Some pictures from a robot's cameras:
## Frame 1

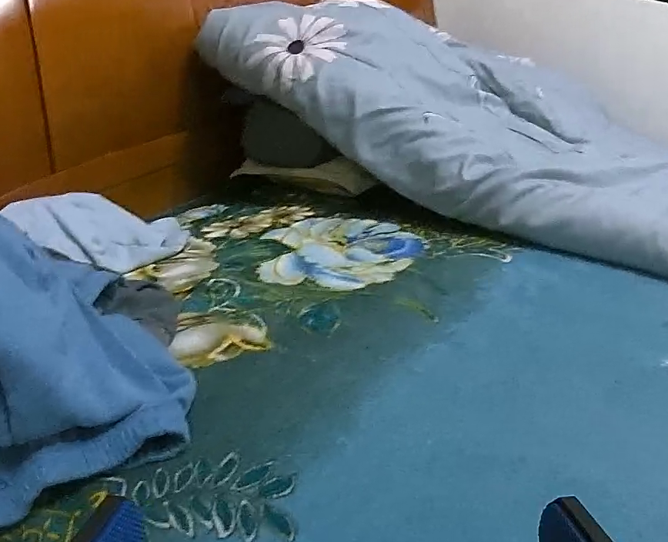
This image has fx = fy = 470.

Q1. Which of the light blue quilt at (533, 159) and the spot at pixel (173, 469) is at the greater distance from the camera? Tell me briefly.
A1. The light blue quilt at (533, 159).

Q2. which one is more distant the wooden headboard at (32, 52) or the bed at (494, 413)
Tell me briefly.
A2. I'd go with the wooden headboard.

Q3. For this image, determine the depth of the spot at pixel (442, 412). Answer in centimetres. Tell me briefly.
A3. 27.6 cm.

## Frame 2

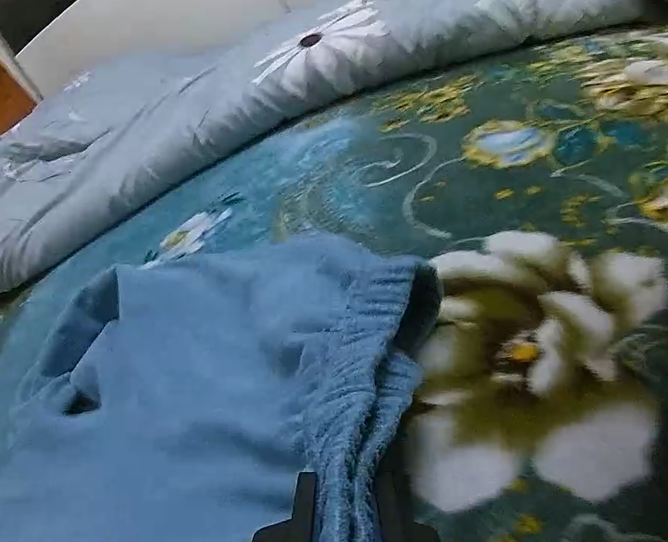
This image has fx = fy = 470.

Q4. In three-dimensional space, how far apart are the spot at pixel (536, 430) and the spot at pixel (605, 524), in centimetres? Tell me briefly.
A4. About 4.9 cm.

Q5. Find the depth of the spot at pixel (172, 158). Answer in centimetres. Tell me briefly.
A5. 59.8 cm, roughly.

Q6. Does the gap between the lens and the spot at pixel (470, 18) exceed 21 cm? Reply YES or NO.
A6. YES.

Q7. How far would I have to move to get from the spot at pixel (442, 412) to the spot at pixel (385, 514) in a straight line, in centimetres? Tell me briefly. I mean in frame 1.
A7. The distance is about 8.7 cm.

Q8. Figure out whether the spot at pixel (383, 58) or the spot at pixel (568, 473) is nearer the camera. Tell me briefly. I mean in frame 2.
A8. I'd say the spot at pixel (568, 473).

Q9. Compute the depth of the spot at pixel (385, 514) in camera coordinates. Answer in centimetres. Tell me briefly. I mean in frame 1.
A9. Somewhere near 20.7 cm.

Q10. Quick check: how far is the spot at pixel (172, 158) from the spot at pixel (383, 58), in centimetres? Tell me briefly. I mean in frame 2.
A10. ~29.6 cm

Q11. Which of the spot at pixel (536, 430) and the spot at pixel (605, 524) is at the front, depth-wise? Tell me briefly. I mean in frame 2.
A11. The spot at pixel (605, 524), it seems.

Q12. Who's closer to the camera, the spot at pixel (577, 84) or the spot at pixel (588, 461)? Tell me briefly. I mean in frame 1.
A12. The spot at pixel (588, 461) is the nearer one.

